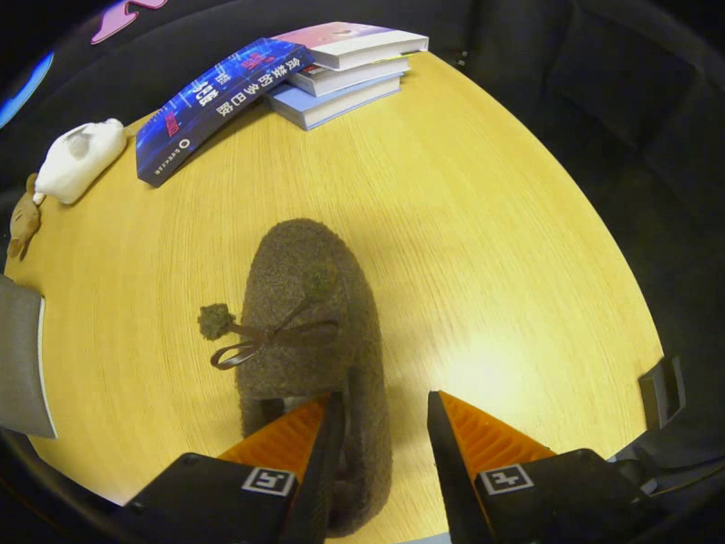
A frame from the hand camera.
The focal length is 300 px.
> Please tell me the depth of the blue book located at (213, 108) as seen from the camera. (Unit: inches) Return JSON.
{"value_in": 10.9}
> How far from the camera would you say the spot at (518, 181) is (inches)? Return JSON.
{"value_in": 10.1}
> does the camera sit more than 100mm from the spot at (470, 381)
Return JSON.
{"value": true}
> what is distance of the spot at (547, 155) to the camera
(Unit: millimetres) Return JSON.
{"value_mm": 270}
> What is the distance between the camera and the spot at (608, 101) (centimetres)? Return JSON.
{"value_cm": 30.1}
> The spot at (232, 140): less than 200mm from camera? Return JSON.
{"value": false}
